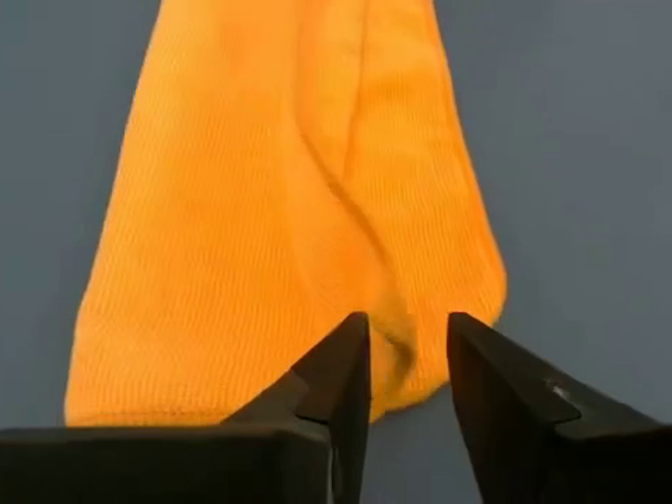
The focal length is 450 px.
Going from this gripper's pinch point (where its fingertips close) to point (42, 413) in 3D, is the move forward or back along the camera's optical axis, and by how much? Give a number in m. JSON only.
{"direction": "forward", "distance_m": 0.052}

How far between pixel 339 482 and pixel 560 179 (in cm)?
20.5

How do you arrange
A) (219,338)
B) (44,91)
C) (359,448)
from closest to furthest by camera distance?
(359,448), (219,338), (44,91)

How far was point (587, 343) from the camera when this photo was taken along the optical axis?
18.1cm

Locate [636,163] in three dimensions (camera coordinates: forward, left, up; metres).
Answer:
(0.231, -0.161, 0.048)

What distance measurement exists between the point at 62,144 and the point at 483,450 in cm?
21.5

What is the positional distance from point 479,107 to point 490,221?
72mm

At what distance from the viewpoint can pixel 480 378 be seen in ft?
0.262

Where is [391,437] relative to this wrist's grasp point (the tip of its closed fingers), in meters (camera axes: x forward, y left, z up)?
(0.054, -0.003, -0.047)

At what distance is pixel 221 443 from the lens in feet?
0.117

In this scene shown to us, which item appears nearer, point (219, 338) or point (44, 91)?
point (219, 338)

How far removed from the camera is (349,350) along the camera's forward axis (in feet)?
0.274

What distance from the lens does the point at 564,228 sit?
0.207 meters

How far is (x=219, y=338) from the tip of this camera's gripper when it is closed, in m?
0.074

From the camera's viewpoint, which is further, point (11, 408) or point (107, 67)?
point (107, 67)

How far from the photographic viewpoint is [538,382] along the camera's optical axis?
67 millimetres

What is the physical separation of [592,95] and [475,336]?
0.754ft

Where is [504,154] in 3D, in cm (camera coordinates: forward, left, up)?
(22.5, -8.6, 4.9)

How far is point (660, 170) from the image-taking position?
230 mm

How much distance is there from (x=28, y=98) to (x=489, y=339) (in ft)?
0.774

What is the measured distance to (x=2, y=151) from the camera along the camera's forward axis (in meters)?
0.206

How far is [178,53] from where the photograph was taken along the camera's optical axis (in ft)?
0.668

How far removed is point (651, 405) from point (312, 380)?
170 mm

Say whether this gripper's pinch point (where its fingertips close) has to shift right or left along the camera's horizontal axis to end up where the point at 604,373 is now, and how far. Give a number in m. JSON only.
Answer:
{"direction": "right", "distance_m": 0.092}

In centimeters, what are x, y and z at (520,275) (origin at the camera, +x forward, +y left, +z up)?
(19.4, -8.1, -1.0)

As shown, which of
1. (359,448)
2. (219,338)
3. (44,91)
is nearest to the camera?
(359,448)

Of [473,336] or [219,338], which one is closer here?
[473,336]
